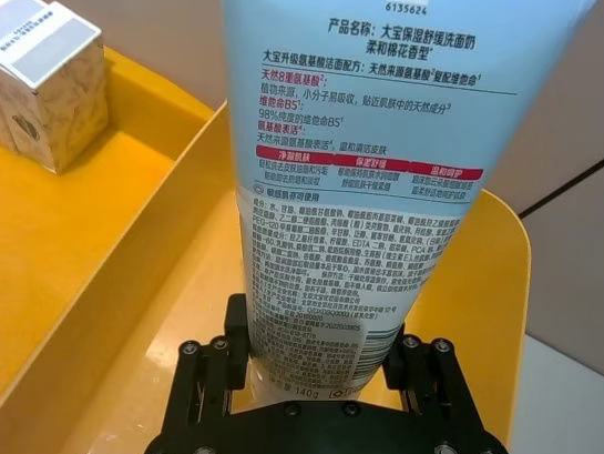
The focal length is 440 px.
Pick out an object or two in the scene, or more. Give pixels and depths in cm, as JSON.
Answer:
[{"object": "pouch", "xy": [372, 122], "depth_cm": 8.8}]

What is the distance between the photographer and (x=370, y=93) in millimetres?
84

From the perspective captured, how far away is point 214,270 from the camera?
1.069ft

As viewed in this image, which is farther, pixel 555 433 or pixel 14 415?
pixel 555 433

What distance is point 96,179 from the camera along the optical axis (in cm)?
32.7

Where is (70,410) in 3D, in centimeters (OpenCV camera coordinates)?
(-12.6, 9.9, 23.1)

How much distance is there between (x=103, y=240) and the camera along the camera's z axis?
1.018 feet

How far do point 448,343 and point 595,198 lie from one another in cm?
15.5

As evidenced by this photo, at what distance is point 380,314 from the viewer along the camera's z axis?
0.127 m

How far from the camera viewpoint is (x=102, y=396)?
26.3 cm

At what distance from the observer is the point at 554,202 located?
0.258 m

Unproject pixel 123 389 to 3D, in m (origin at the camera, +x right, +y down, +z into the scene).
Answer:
(-0.114, 0.103, 0.273)

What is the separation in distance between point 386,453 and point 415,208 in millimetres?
61

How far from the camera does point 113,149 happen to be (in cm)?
34.0

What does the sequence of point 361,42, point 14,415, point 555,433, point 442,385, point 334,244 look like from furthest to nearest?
point 555,433 → point 14,415 → point 442,385 → point 334,244 → point 361,42

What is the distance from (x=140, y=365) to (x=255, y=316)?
7.10 inches

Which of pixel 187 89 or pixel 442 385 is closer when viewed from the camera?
pixel 442 385
